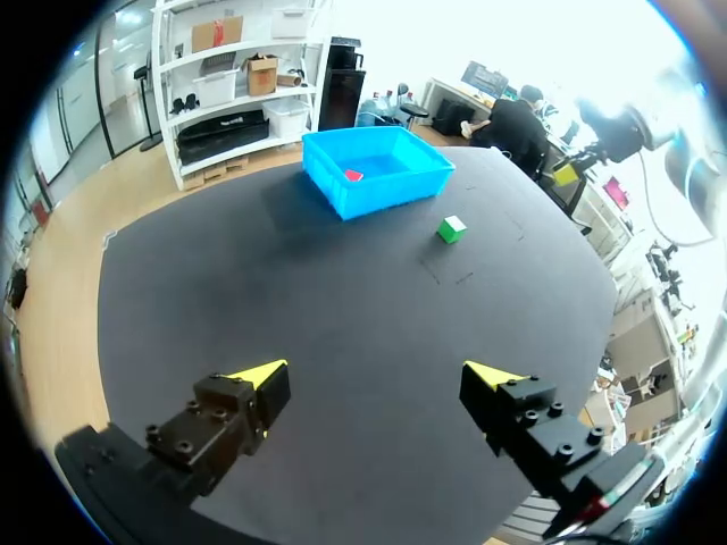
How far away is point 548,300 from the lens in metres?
0.356

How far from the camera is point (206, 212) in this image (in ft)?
0.988

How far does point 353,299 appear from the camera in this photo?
0.917ft

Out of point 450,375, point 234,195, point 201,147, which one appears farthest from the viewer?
point 201,147

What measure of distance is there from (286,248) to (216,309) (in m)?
0.121

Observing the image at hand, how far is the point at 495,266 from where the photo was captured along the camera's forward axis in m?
0.365

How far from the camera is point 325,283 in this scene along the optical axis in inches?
11.13

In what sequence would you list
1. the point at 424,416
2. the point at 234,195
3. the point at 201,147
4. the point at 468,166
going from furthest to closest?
the point at 201,147
the point at 468,166
the point at 234,195
the point at 424,416

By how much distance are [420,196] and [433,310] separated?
22.0 centimetres

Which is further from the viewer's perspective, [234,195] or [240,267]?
[234,195]

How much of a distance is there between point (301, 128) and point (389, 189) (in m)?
1.679

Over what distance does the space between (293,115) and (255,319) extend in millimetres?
1734

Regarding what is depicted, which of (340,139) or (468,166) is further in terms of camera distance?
(468,166)

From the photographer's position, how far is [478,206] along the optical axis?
0.456 metres

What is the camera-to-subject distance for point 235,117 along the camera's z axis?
1269 mm

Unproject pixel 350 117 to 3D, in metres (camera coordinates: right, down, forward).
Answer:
(-0.212, -1.413, 1.757)

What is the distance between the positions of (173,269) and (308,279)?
199mm

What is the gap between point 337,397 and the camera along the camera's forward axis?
0.215 metres

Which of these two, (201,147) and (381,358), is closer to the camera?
(381,358)

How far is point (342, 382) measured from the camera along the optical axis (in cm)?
22.5

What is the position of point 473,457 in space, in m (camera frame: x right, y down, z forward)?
(0.112, 0.204, 0.198)

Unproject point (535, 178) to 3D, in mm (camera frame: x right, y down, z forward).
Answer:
(1239, -764, 1420)

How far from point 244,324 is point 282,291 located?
5.9 centimetres
